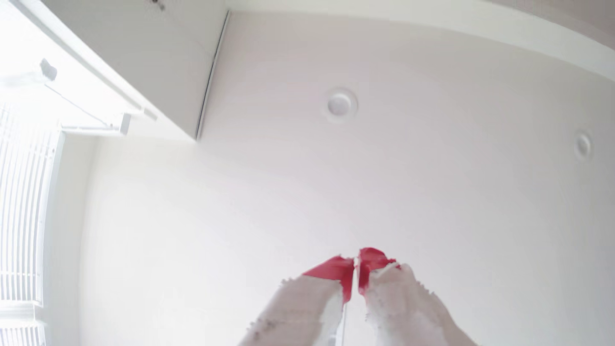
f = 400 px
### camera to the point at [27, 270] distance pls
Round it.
19 inches

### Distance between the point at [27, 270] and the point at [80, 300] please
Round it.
6 inches

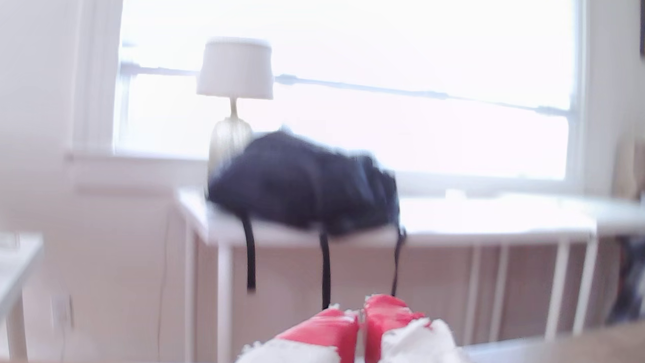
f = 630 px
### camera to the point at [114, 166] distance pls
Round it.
56 inches

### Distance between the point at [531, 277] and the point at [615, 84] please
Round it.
29 inches

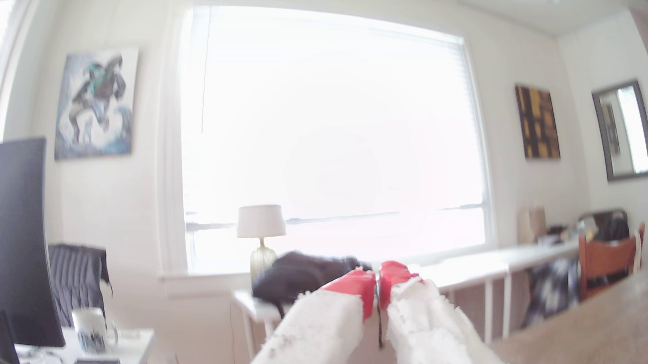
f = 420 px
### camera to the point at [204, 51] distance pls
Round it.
63 inches

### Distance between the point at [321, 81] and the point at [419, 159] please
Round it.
23 inches

